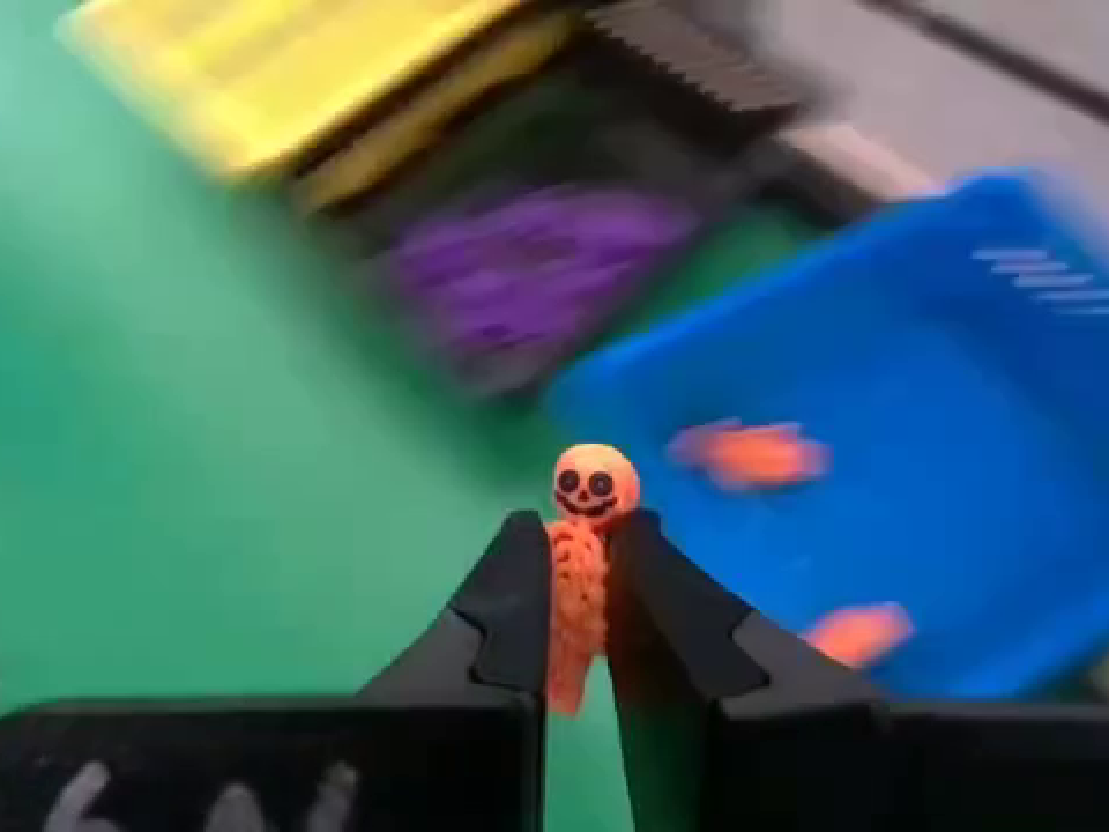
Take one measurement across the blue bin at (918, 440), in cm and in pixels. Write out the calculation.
Actual size ≈ 12.4 cm
Opposite edges: (801, 252), (1070, 667)
Apparent size = √((1070 − 801)² + (667 − 252)²) = 495 px
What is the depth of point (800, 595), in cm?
21.9
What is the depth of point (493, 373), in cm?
25.9
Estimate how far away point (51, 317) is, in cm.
29.6
